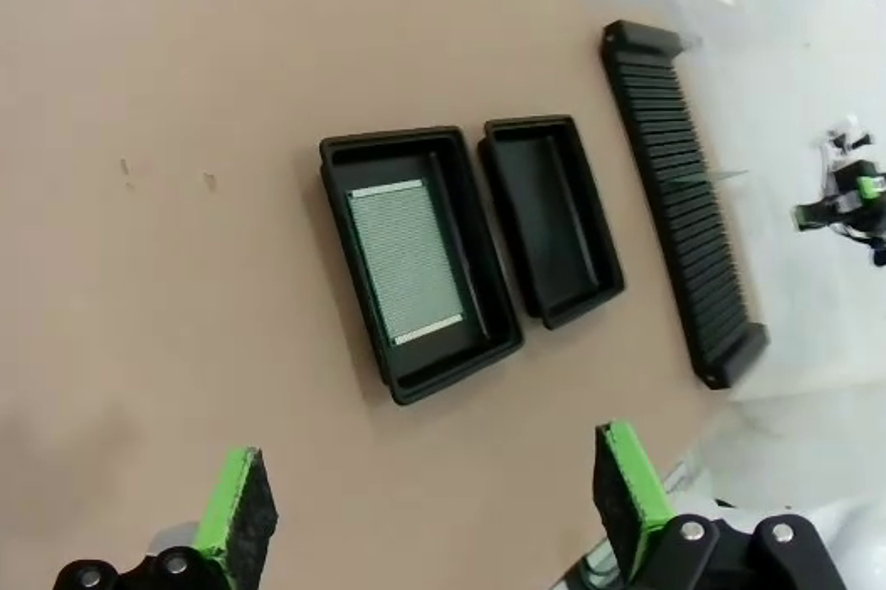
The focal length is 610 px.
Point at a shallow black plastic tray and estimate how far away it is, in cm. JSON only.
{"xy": [547, 204], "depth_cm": 58.6}
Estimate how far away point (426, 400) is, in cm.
45.2
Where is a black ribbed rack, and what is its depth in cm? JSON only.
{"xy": [723, 340], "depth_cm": 75.3}
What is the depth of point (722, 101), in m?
1.756
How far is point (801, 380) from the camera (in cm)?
171.3
